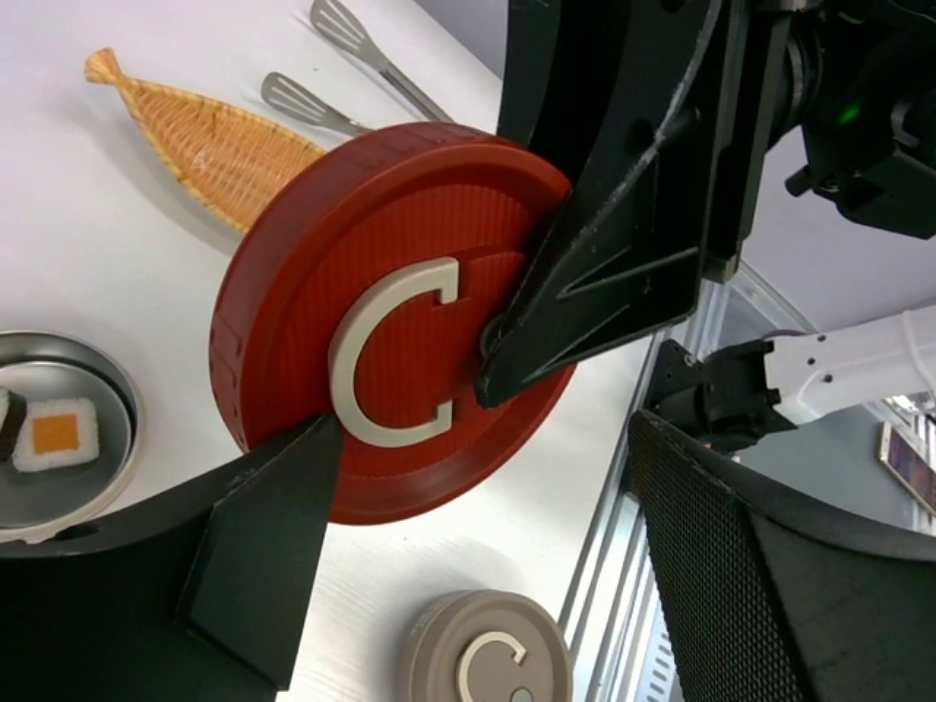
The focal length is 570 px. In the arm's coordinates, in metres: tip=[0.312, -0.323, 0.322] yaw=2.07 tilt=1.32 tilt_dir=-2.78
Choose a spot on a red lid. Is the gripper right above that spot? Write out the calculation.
Red lid: at (424, 193)
Spot straight below the gripper: (431, 451)
Gap right in the image ~ -0.030 m
Gap up in the image ~ 0.043 m
Image right, in the arm's axes = (cos(yaw), sin(yaw)) = (cos(2.07), sin(2.07)) = (-0.479, 0.878)
Image up, in the arm's axes = (-sin(yaw), cos(yaw)) = (-0.878, -0.479)
Move = gap right * image right + gap up * image up = -0.030 * (-0.479, 0.878) + 0.043 * (-0.878, -0.479) = (-0.023, -0.047) m
Goal = tip + move = (0.312, -0.323) + (-0.023, -0.047) = (0.289, -0.370) m
Length of the move = sqrt((-0.023)**2 + (-0.047)**2) = 0.052 m
Lined up (within 0.02 m)? 0.052 >= 0.02, so no
